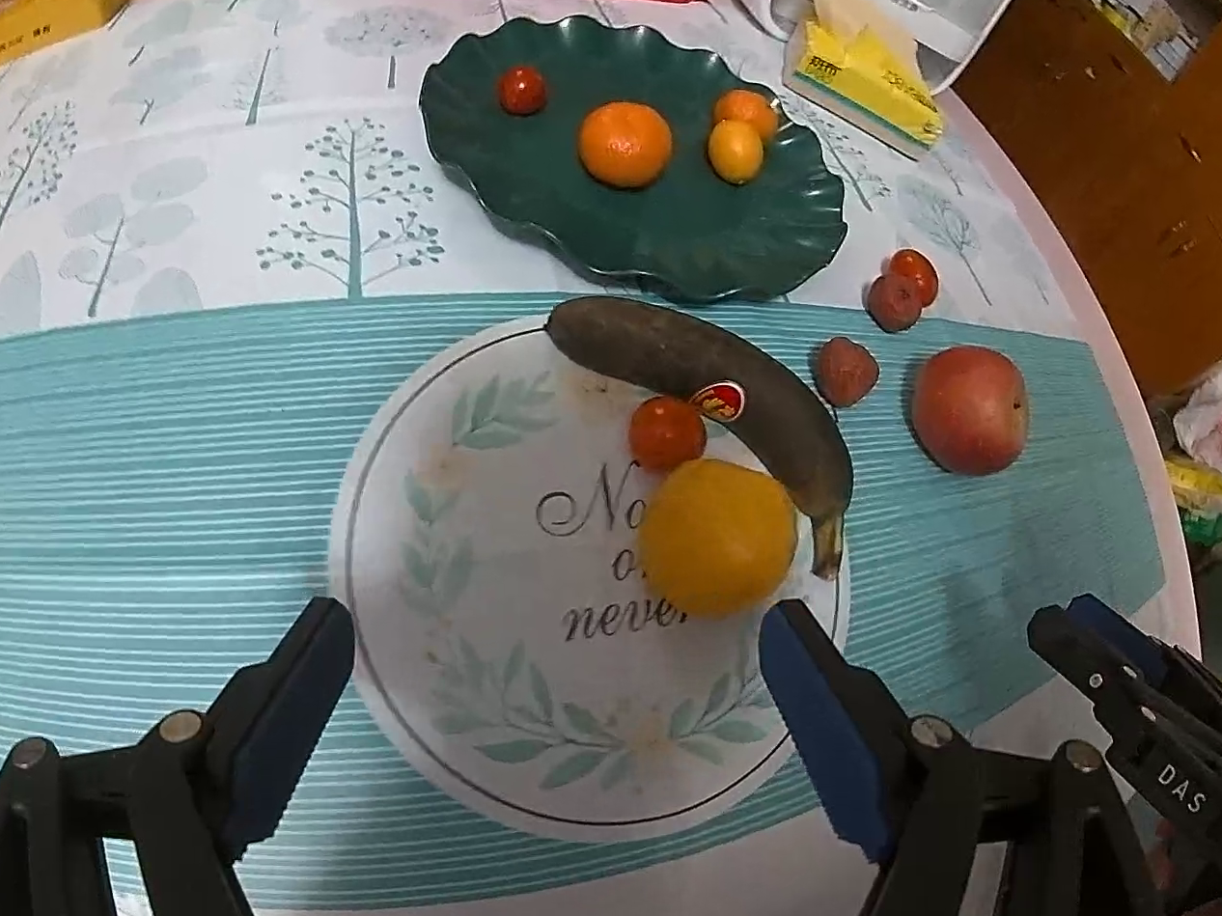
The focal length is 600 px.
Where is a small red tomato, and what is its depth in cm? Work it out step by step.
Position in the image: (668, 434)
Edge pixels: (628, 434), (706, 434)
Apparent size = 706 - 628 = 78 px
Physical size ≈ 2.9 cm
Distance from the camera = focal length × physical size / apparent size = 600 × 2.9 / 78 = 22.3 cm
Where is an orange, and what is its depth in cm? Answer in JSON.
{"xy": [625, 138], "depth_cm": 24.9}
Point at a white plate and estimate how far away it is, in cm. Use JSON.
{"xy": [523, 670], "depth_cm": 18.7}
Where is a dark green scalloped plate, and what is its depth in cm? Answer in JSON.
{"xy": [689, 238], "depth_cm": 27.5}
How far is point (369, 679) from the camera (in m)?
0.176
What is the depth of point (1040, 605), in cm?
24.2
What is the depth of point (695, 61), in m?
0.332
